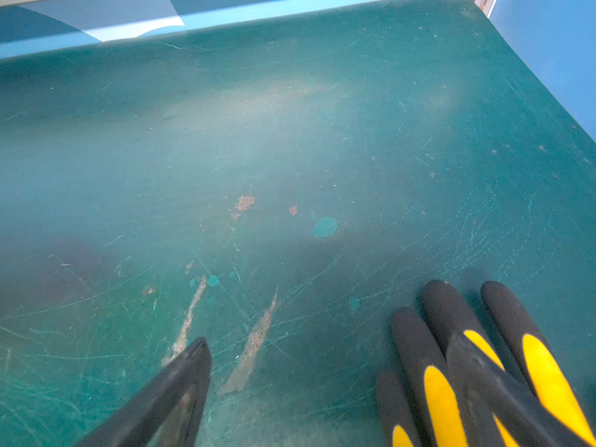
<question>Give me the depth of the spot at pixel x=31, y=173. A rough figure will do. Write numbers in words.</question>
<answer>Twenty-six centimetres</answer>
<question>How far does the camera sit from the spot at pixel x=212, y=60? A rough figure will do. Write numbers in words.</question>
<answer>Thirty centimetres</answer>
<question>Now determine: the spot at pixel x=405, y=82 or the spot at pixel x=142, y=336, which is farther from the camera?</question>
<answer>The spot at pixel x=405, y=82</answer>
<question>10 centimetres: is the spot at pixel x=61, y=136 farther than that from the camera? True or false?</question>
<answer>True</answer>
